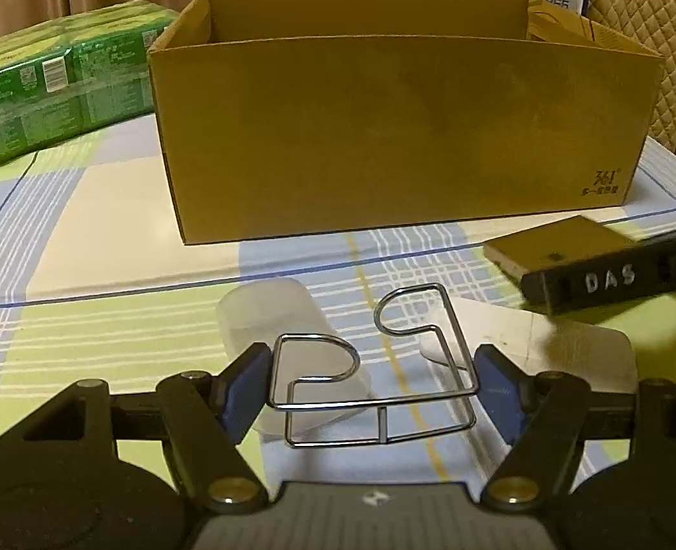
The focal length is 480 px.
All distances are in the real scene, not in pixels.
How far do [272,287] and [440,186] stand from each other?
12.2 cm

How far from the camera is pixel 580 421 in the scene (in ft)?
0.258

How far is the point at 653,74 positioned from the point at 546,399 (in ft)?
0.941

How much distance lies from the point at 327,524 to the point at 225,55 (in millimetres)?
224

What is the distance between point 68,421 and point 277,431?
0.127m

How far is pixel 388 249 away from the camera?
0.974 ft

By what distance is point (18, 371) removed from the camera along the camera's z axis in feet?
0.711

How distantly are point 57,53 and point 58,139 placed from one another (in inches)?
3.46

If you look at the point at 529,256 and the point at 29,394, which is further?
the point at 529,256

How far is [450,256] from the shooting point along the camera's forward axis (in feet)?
0.959

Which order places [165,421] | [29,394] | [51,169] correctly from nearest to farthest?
[165,421]
[29,394]
[51,169]

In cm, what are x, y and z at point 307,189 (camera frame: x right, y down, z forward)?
(-1.8, -5.1, 28.2)

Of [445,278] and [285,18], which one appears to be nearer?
[445,278]

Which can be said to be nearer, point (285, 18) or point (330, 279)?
point (330, 279)

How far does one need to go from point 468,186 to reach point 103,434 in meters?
0.270

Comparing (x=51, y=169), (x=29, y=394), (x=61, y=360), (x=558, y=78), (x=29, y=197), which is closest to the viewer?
(x=29, y=394)

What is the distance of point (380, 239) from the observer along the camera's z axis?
30.4 cm

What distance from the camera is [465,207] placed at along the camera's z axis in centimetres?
30.9

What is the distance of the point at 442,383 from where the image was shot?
0.220 m

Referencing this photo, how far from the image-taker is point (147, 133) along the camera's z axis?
42.7cm

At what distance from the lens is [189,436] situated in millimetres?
79

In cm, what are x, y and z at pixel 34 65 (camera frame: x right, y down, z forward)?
(-29.2, -18.8, 35.4)

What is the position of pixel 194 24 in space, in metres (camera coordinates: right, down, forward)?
(-0.110, -0.182, 0.310)
